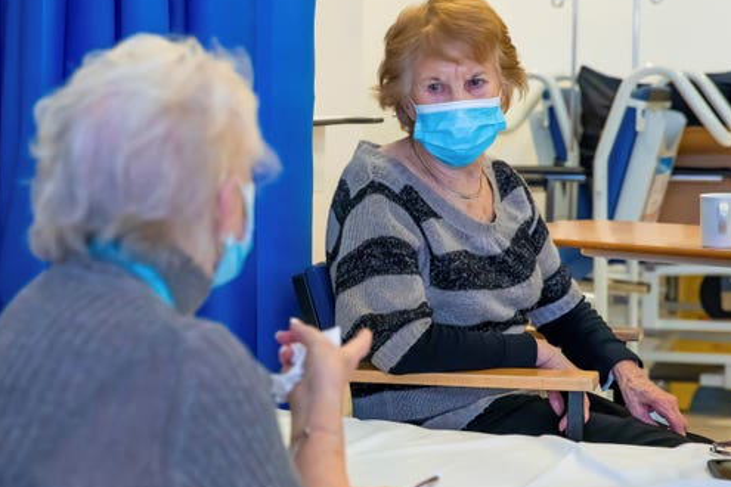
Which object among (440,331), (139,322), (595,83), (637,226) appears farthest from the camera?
(595,83)

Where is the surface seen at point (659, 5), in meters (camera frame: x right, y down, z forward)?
(1.44, -1.17, 6.40)

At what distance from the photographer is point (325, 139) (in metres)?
3.88

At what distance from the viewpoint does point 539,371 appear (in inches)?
95.9

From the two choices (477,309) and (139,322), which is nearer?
(139,322)

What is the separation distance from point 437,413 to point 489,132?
58 cm

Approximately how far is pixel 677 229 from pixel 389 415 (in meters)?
1.32

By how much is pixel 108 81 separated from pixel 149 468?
0.35 m

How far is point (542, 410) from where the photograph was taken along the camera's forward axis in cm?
251

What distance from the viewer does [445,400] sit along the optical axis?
251cm

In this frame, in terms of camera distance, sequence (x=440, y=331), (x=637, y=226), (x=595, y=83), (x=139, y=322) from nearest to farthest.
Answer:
(x=139, y=322)
(x=440, y=331)
(x=637, y=226)
(x=595, y=83)

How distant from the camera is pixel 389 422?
7.46 feet

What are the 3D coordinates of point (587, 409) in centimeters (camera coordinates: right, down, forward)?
(42, 32, 248)

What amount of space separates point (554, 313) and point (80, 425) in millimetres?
1840

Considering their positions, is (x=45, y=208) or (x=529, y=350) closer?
(x=45, y=208)

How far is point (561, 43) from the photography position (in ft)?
21.4

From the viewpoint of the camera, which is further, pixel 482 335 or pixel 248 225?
pixel 482 335

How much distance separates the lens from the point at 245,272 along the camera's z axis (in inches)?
113

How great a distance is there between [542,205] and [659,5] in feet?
4.13

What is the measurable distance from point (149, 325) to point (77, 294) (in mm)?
77

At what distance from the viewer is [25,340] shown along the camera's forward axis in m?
1.13

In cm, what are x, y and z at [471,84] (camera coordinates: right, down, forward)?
(22, -32, 266)

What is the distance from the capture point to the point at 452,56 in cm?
262
